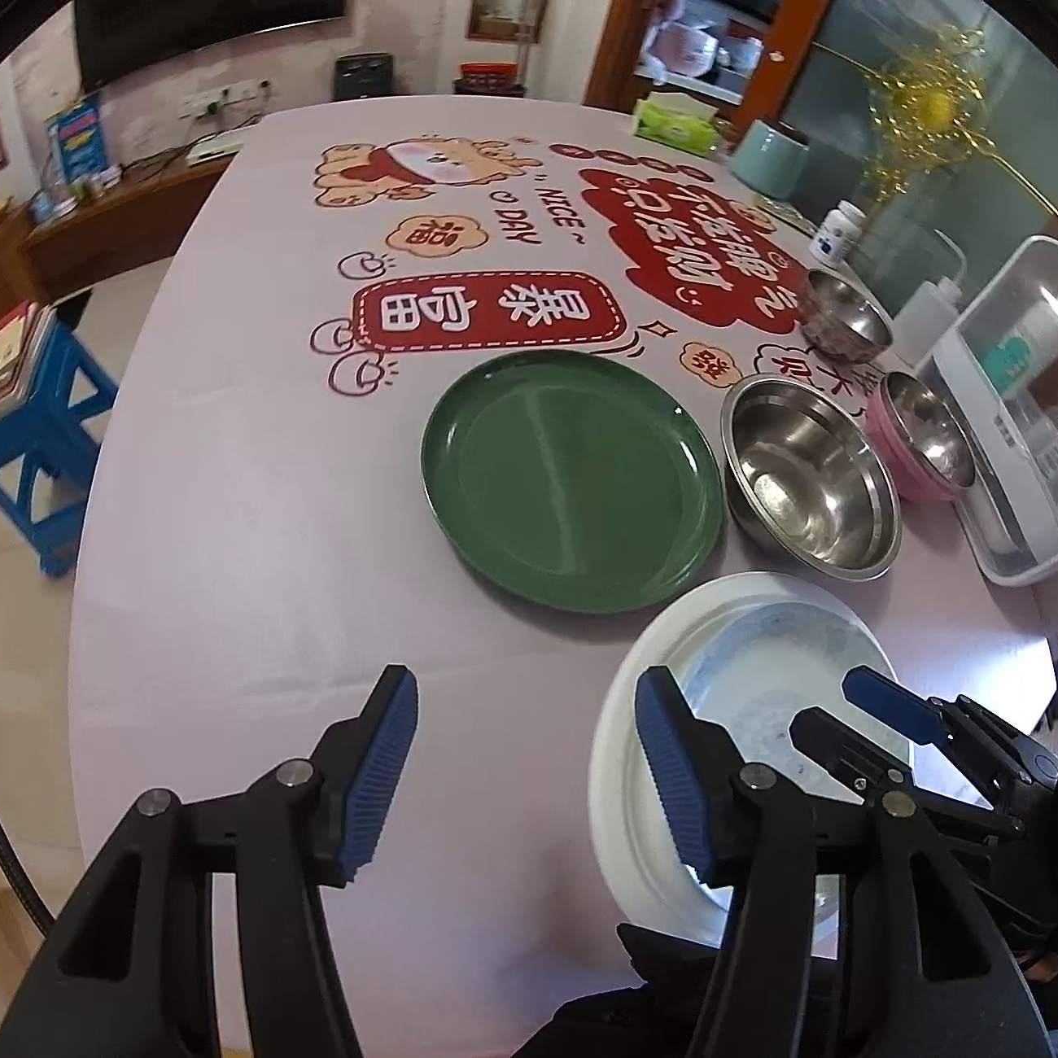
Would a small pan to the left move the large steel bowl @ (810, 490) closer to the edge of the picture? Yes
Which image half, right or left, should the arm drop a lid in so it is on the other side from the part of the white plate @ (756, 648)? Left
